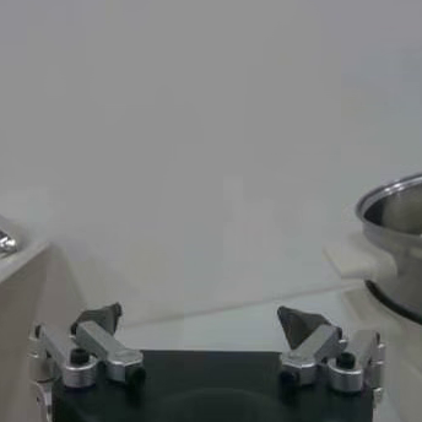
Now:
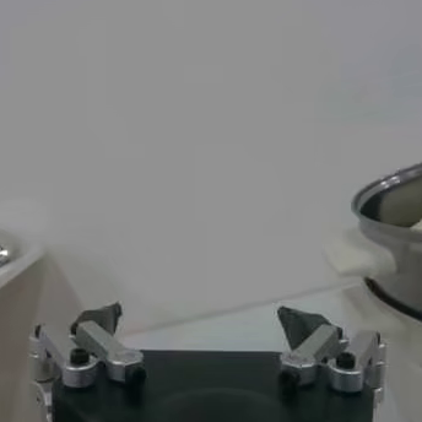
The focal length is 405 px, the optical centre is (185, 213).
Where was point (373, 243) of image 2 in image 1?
[375, 247]
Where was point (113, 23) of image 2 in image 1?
[127, 21]
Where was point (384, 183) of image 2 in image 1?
[388, 189]
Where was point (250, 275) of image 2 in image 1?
[252, 274]
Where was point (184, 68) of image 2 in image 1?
[196, 68]
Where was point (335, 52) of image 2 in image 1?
[345, 58]
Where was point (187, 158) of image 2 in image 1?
[194, 157]
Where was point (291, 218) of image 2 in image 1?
[294, 220]
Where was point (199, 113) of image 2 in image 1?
[208, 113]
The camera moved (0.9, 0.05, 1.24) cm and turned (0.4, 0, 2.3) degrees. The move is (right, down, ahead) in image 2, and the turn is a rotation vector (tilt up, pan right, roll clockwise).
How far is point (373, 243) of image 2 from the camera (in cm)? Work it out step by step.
Same point in image 1: (375, 247)
Lens distortion: small
Without the rotation = (375, 247) rotated by (-0.4, 0, -2.3) degrees = (376, 242)
Disparity in x = 376 - 373 = 3 px, too small to triangulate
Depth by eye ≈ 33.6 cm
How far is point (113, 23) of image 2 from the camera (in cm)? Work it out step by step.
Same point in image 1: (127, 21)
Lens distortion: small
Without the rotation = (127, 21) rotated by (-0.4, 0, -2.3) degrees = (120, 27)
Disparity in x = 120 - 113 = 7 px, too small to triangulate
Depth by eye ≈ 65.0 cm
